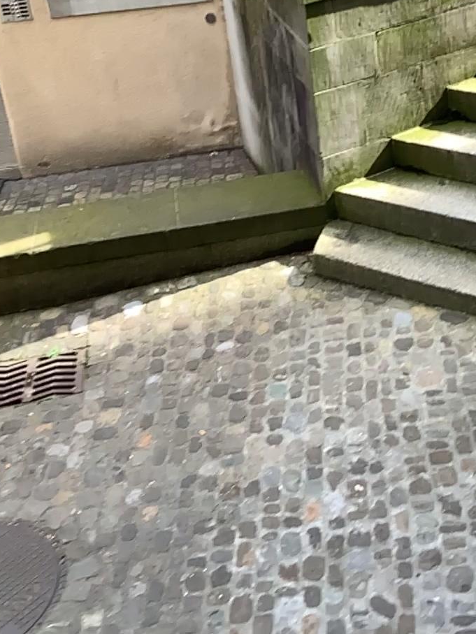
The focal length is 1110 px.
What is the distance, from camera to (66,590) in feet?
13.7

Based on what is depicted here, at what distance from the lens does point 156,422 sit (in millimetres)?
4944

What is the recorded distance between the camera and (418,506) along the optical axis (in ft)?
13.8

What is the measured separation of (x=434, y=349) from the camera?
501cm

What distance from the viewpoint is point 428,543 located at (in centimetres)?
403

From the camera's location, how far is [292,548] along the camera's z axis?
163 inches
